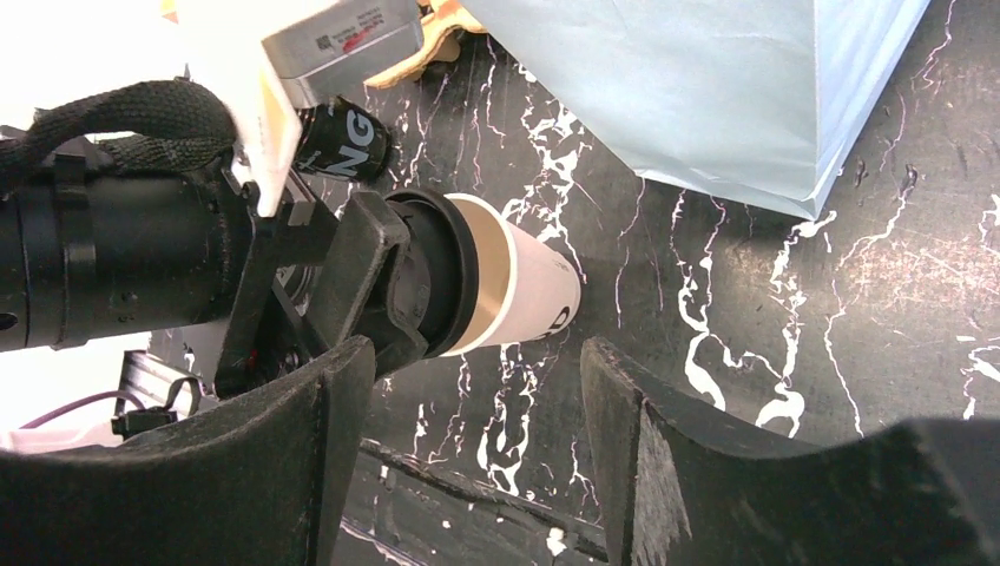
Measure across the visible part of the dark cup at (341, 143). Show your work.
True size ≈ 6.5 cm
Endpoints: (337, 178), (348, 101)
Size in pixels = √((348 - 337)² + (178 - 101)²) = 78 px
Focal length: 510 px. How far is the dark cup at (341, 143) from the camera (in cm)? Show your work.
Depth = focal length × true size / size in pixels = 510 × 6.5 / 78 = 42.5 cm
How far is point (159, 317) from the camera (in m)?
0.153
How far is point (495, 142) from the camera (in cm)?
40.7
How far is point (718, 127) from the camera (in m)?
0.192
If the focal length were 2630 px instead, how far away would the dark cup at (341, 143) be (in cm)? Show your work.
Depth = focal length × true size / size in pixels = 2630 × 6.5 / 78 = 219.2 cm
